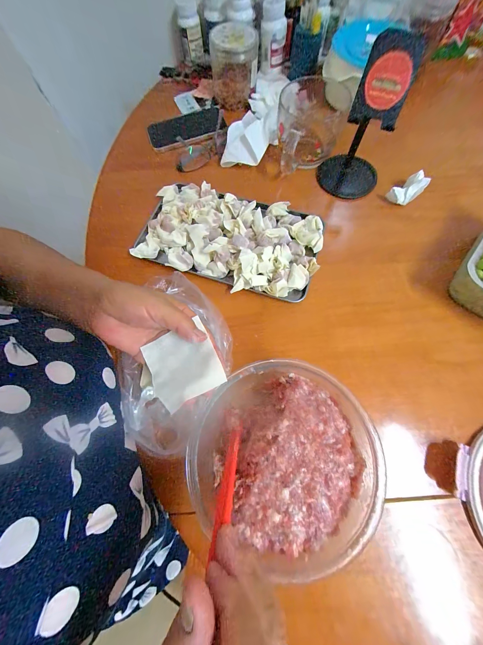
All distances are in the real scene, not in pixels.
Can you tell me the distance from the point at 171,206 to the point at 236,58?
35.4cm

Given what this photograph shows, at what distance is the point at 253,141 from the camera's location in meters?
0.421

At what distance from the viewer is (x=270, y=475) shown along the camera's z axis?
20.3cm

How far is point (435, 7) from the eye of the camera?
1.408ft

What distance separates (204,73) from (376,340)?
0.691 meters

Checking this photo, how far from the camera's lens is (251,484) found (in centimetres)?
20.3

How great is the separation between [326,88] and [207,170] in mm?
292

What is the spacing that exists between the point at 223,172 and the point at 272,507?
50.6 centimetres

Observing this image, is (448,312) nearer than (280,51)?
Yes

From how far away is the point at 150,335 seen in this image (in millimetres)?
247

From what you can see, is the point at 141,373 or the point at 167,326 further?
the point at 141,373

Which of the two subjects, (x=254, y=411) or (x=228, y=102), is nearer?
(x=254, y=411)

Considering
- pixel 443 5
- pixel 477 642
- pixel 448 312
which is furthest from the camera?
pixel 443 5

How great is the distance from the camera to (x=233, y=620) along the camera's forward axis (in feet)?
0.352

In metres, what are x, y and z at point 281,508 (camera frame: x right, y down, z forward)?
(0.034, 0.158, 0.195)

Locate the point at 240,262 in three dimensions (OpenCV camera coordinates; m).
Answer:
(-0.001, -0.080, 0.307)

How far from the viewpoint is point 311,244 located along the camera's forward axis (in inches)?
13.26

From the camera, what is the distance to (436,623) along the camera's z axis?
0.211 m

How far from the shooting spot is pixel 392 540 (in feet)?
0.768

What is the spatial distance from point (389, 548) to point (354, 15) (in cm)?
97.2

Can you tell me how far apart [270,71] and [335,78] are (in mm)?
201

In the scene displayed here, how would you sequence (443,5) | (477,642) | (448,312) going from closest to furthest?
(477,642) < (448,312) < (443,5)

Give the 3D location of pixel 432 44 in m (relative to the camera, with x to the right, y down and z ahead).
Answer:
(0.390, -0.567, 0.470)
